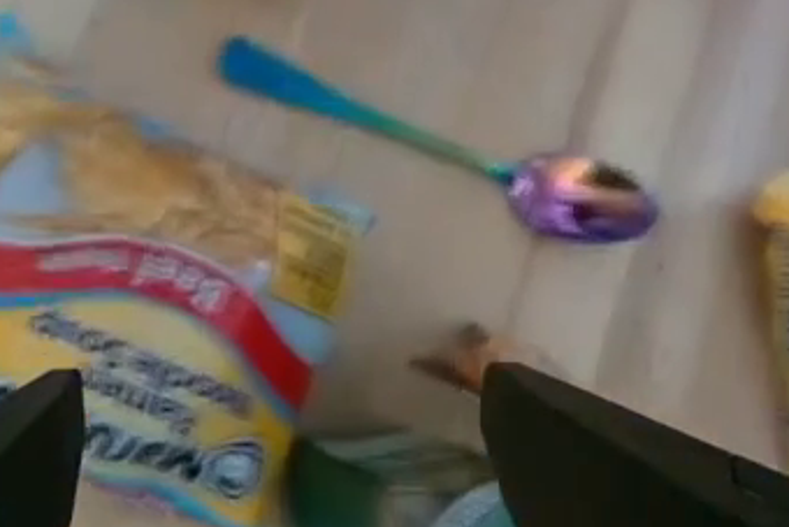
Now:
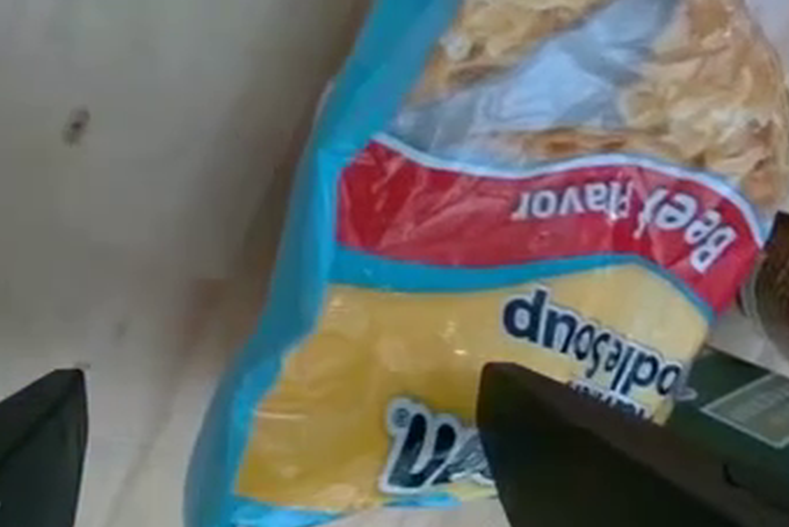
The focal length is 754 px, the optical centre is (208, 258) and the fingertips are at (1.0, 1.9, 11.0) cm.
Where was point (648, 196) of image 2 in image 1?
[138, 257]
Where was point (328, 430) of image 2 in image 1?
out of view
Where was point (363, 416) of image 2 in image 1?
out of view
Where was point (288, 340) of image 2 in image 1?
out of view
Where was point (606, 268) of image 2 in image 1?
[112, 300]
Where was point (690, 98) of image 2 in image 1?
[119, 195]
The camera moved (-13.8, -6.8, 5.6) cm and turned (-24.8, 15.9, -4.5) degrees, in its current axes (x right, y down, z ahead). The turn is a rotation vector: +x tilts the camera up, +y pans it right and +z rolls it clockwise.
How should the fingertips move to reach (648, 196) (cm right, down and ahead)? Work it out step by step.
In image 1: (138, 257)
Lens distortion: small
Corrected for the turn = (138, 257) rotated by (24.8, -15.9, 4.5) degrees = (-93, -123)
Parallax in x = -93 − 648 = -741 px
Pixels from centre = -93 − 208 = -301 px
Depth = (focal length × move right − pixels from centre × move ahead) ÷ parallax = (754 × (-13.8) − (-301) × 5.6) ÷ (-741) = (-10405.2 − (-1685.6)) ÷ (-741) = -8719.6 ÷ (-741) = 11.8 cm
Right of the camera = (x − centre x) × depth ÷ focal length = (648 − 208) × 11.8 ÷ 754 = 6.9 cm
Down from the camera = (y − centre y) × depth ÷ focal length = (196 − 258) × 11.8 ÷ 754 = -1.0 cm
Offset = (right, down, depth) − fingertips = (6.9, -1.0, 11.8) − (1.0, 1.9, 11.0) = (5.9, -2.9, 0.8) cm
Between the fingers? no
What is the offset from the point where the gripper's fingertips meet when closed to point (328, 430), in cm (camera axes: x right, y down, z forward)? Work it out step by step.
In image 1: out of view, so can't triangulate
Depth by eye ≈ 10.4 cm
Right of the camera = (x − centre x) × depth ÷ focal length = (328 − 208) × 10.4 ÷ 754 = 1.7 cm
Down from the camera = (y − centre y) × depth ÷ focal length = (430 − 258) × 10.4 ÷ 754 = 2.4 cm
Offset = (right, down, depth) − fingertips = (1.7, 2.4, 10.4) − (1.0, 1.9, 11.0) = (0.7, 0.5, -0.6) cm
Between the fingers? yes
